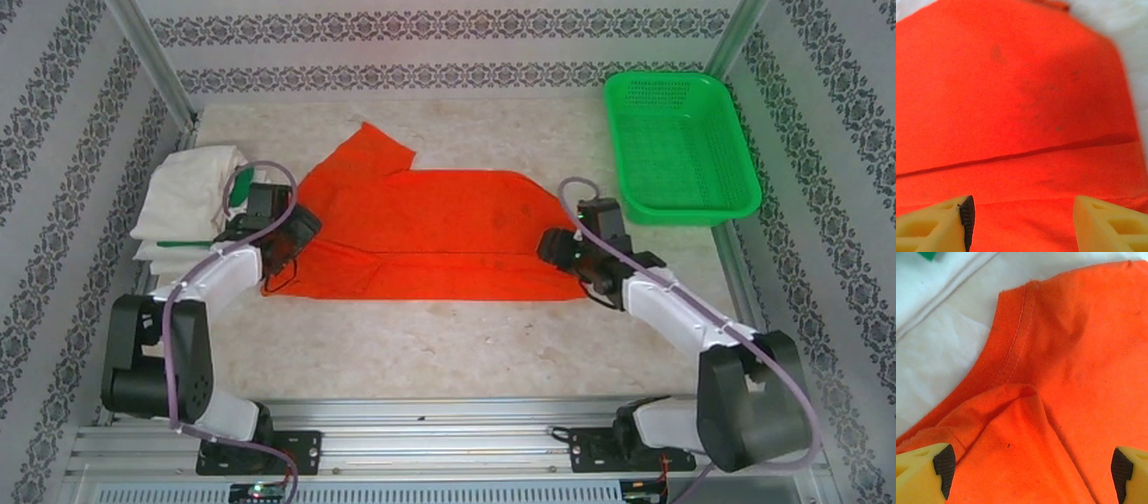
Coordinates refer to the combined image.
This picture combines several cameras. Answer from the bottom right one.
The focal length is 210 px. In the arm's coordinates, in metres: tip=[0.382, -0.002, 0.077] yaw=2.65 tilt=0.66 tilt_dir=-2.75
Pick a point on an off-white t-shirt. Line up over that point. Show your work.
Off-white t-shirt: pixel (898, 299)
Where the gripper would land: (996, 430)
Error right in the picture ~ -0.060 m
Error up in the picture ~ 0.079 m
Picture right, in the arm's axes = (cos(yaw), sin(yaw)) = (cos(2.65), sin(2.65)) = (-0.882, 0.472)
Picture up, in the arm's axes = (-sin(yaw), cos(yaw)) = (-0.472, -0.882)
Move = error right * picture right + error up * picture up = -0.060 * (-0.882, 0.472) + 0.079 * (-0.472, -0.882) = (0.016, -0.098) m
Goal = tip + move = (0.382, -0.002) + (0.016, -0.098) = (0.398, -0.100) m
Length of the move = sqrt(0.016**2 + (-0.098)**2) = 0.099 m
Lined up already (within 0.02 m)? 0.099 >= 0.02, so no
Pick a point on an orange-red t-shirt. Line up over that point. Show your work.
Orange-red t-shirt: pixel (1103, 356)
Where the gripper would land: (996, 430)
Error right in the picture ~ 0.102 m
Error up in the picture ~ 0.060 m
Picture right, in the arm's axes = (cos(yaw), sin(yaw)) = (cos(2.65), sin(2.65)) = (-0.882, 0.472)
Picture up, in the arm's axes = (-sin(yaw), cos(yaw)) = (-0.472, -0.882)
Move = error right * picture right + error up * picture up = 0.102 * (-0.882, 0.472) + 0.060 * (-0.472, -0.882) = (-0.118, -0.005) m
Goal = tip + move = (0.382, -0.002) + (-0.118, -0.005) = (0.264, -0.007) m
Length of the move = sqrt((-0.118)**2 + (-0.005)**2) = 0.118 m
Lined up already (within 0.02 m)? 0.118 >= 0.02, so no
